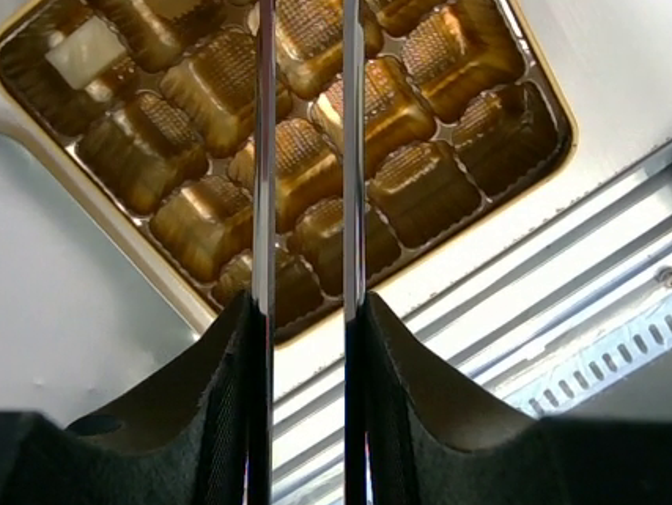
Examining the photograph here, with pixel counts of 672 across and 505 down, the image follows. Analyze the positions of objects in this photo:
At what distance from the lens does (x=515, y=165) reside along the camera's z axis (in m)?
0.282

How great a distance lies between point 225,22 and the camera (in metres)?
0.247

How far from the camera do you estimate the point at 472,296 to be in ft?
1.191

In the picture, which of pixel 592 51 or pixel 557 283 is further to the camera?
pixel 557 283

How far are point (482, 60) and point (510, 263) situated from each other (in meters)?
0.126

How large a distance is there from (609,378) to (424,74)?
0.246 metres

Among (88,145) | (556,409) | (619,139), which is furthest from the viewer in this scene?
(556,409)

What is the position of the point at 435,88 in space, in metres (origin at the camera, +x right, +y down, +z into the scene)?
(0.045, -0.074, 0.279)

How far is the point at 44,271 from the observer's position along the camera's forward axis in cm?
32.4

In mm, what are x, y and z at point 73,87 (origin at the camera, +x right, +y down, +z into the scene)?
(-113, -71, 260)

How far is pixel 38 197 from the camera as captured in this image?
30.5 centimetres

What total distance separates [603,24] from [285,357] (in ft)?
0.808

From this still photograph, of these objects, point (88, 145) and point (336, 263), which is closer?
point (88, 145)

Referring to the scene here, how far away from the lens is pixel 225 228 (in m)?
0.289

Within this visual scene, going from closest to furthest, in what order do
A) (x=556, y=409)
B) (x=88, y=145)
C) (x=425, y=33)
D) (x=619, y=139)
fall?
(x=88, y=145)
(x=425, y=33)
(x=619, y=139)
(x=556, y=409)

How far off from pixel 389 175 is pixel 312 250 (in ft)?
0.166

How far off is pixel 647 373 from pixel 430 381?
0.367 meters

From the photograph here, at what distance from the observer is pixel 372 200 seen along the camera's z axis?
286 mm

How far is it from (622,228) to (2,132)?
1.089ft

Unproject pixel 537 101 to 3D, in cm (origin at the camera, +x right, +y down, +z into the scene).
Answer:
(8.8, -6.6, 27.0)

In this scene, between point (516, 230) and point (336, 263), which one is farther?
point (516, 230)

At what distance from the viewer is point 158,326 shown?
0.346 meters

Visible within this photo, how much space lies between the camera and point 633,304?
37.8cm
